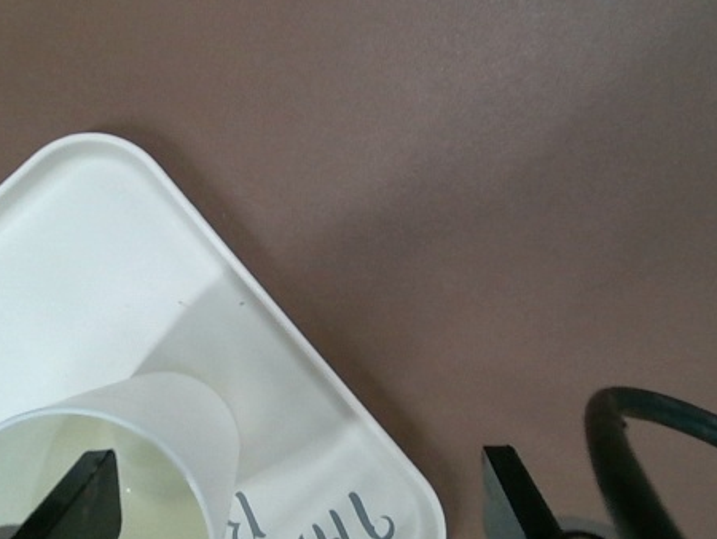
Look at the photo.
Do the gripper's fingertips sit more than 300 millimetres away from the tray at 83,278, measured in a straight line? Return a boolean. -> False
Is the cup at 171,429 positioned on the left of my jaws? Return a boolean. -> True
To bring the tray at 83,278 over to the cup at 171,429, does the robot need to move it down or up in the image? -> Down
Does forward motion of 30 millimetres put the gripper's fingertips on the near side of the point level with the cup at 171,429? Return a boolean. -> False
